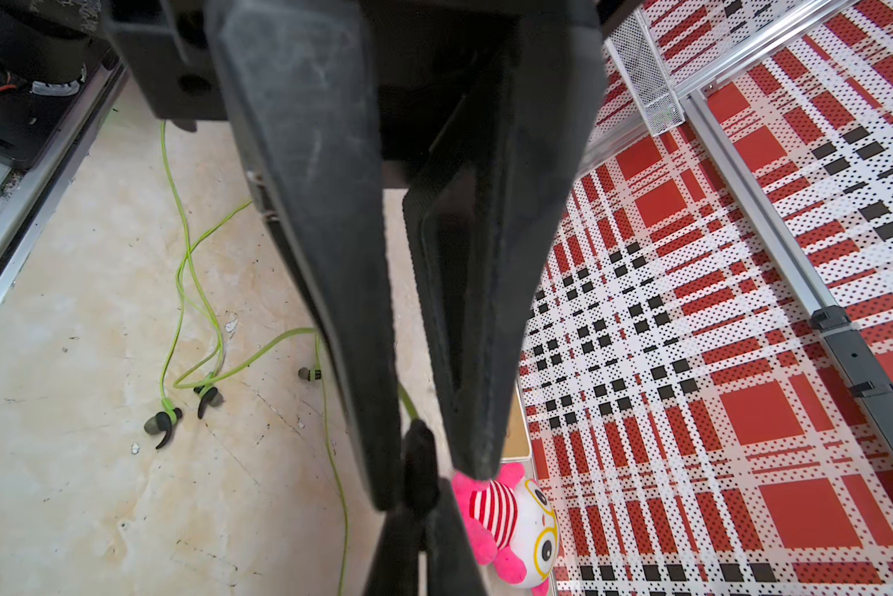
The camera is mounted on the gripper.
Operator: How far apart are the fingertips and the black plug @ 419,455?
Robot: My estimate: 16 mm.
